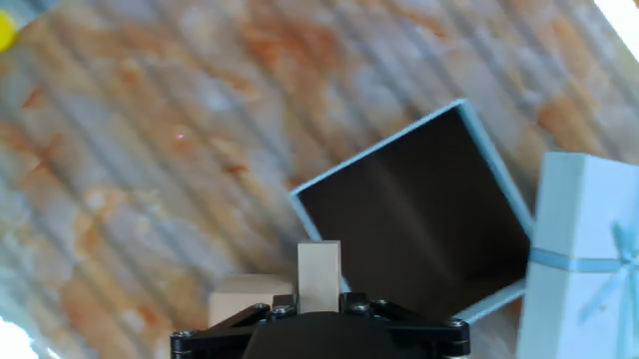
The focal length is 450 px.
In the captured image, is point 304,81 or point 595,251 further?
point 304,81

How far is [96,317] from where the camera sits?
0.40 m

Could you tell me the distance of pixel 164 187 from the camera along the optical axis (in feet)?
1.29

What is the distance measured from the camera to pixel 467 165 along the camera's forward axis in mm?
393

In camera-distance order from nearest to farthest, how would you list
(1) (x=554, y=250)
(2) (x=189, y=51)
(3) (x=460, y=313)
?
(1) (x=554, y=250), (3) (x=460, y=313), (2) (x=189, y=51)

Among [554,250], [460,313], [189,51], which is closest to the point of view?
[554,250]

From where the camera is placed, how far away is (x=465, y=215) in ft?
1.30

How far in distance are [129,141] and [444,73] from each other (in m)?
0.28

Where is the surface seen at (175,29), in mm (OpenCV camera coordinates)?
(-126, -133, 384)

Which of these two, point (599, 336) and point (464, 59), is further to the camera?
point (464, 59)

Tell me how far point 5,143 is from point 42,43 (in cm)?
9.1

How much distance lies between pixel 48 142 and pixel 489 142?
1.233ft

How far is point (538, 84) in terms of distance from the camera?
392mm

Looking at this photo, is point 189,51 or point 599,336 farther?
point 189,51

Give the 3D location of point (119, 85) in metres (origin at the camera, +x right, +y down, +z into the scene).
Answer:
(-0.174, -0.086, 0.386)

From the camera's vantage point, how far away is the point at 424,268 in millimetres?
398

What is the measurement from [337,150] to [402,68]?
90 mm

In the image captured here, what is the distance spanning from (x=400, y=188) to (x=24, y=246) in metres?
0.33

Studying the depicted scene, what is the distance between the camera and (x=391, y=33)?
0.39m

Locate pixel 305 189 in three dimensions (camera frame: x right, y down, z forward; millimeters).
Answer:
(-16, 3, 390)

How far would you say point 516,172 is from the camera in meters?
0.40

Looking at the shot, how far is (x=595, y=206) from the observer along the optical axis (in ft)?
1.01

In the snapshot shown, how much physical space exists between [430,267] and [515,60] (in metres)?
0.19
